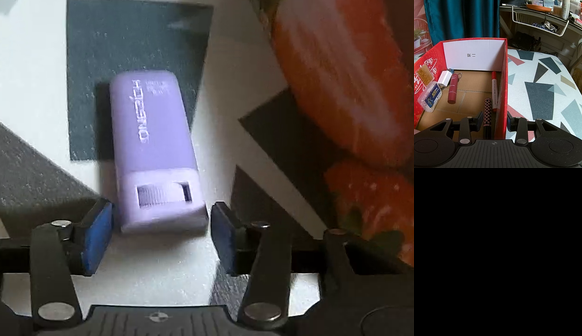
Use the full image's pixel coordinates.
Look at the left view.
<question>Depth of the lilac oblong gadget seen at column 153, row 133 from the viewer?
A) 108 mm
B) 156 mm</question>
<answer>B)</answer>
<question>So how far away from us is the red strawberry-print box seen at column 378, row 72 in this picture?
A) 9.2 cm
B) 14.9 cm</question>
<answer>B)</answer>
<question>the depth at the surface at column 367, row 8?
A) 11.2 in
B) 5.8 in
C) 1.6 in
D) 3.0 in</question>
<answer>B)</answer>
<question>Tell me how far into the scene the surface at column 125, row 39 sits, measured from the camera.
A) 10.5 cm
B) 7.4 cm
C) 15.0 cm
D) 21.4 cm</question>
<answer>D)</answer>
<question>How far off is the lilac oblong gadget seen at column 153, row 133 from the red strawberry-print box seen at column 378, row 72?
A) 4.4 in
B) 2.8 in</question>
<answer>A)</answer>
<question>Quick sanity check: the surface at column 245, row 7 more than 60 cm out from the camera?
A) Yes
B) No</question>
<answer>B)</answer>
